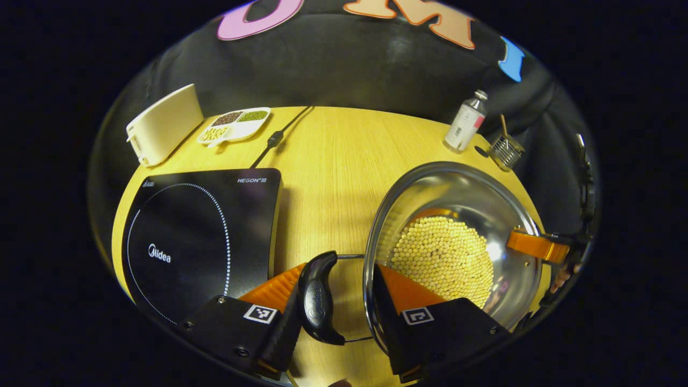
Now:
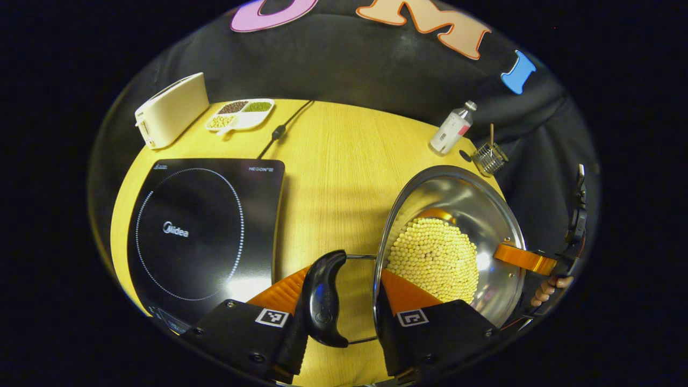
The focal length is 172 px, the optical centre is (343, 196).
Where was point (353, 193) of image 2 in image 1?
[370, 202]
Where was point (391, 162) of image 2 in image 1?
[407, 163]
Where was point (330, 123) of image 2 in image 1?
[334, 127]
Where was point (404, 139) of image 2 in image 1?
[416, 138]
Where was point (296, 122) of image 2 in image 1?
[296, 129]
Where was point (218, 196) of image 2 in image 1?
[202, 213]
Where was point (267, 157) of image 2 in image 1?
[263, 166]
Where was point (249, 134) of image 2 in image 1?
[244, 145]
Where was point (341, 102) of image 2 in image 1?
[342, 106]
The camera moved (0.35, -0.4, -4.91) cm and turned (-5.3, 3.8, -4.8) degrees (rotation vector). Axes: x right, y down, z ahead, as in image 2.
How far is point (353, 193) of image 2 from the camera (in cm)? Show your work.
Same point in image 1: (370, 202)
Lens distortion: small
Corrected for the turn = (370, 202) rotated by (5.3, -3.8, 4.8) degrees = (359, 188)
Parallax in x = 359 - 353 = 6 px, too small to triangulate
Depth ~ 27.0 cm
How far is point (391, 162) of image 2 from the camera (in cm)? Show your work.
Same point in image 1: (407, 163)
Lens distortion: too large to triangulate
Depth ~ 32.8 cm
